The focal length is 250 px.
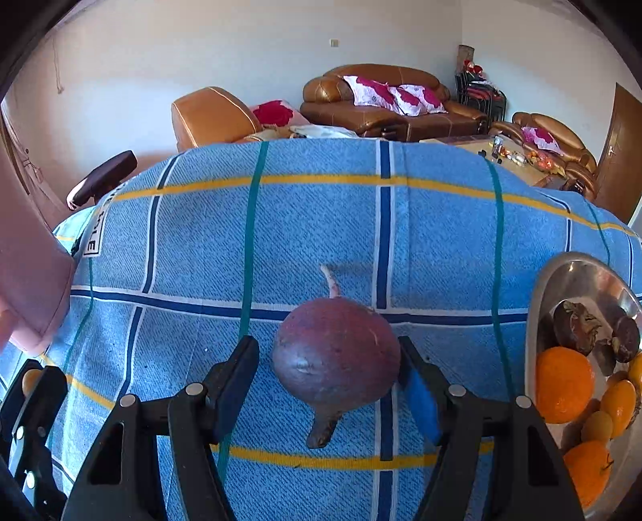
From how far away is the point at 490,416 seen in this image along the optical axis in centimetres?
6.0

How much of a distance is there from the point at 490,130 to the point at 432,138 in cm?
125.0

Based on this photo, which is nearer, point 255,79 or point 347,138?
point 347,138

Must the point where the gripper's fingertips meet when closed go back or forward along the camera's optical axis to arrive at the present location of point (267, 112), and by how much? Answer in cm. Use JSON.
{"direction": "forward", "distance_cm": 124.9}

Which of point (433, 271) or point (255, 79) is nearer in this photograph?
point (433, 271)

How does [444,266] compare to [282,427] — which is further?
[444,266]

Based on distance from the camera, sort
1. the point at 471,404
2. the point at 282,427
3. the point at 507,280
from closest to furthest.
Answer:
the point at 471,404
the point at 282,427
the point at 507,280

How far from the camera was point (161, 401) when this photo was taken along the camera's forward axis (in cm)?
6.8

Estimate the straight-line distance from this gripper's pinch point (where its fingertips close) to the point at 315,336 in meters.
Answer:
0.048

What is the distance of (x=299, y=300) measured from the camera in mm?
138

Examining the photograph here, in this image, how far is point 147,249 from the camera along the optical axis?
143 millimetres

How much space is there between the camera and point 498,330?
0.126 meters

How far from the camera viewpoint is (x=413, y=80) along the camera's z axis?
2.025 m

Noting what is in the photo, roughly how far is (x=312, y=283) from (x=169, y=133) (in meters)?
2.235

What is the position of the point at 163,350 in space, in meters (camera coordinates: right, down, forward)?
(-0.095, 0.044, 0.119)

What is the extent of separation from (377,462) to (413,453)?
0.057 ft

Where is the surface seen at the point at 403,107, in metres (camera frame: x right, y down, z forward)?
(0.712, -1.499, 1.733)

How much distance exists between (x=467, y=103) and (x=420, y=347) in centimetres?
392.6

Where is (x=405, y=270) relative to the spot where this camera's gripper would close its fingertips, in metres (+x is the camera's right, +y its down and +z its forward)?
(0.045, -0.040, 0.005)

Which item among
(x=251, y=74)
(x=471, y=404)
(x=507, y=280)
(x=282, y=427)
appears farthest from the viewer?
(x=251, y=74)

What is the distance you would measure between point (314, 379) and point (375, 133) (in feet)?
6.101

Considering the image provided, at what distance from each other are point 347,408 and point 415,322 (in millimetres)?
68

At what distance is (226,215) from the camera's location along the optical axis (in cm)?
14.0

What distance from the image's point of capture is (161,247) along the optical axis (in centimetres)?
14.2

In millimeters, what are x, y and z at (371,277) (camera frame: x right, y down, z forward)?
(27, 1, 137)

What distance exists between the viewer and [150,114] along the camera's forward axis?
1.295 m

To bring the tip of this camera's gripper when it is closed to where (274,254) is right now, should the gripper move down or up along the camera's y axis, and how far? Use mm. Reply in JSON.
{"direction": "up", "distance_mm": 49}
